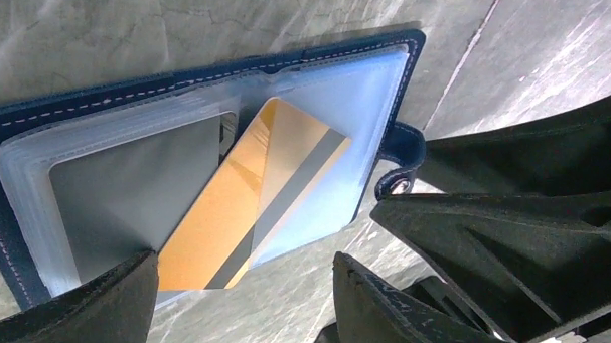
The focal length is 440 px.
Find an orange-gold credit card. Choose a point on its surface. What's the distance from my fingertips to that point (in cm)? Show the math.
Where the fingertips would meet: pixel (241, 260), depth ≈ 14.9 cm
Orange-gold credit card: pixel (288, 148), depth ≈ 15.2 cm
Ahead = object depth - fingertip depth = 15.2 - 14.9 = 0.3 cm
Right of the fingertips ≈ 1.6 cm
Down from the fingertips ≈ -3.9 cm
Total distance = √(ahead² + right² + down²) = √(0.3² + 1.6² + (-3.9)²) = 4.2 cm
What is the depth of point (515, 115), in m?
0.269
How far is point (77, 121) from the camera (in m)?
0.108
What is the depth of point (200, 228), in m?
0.155
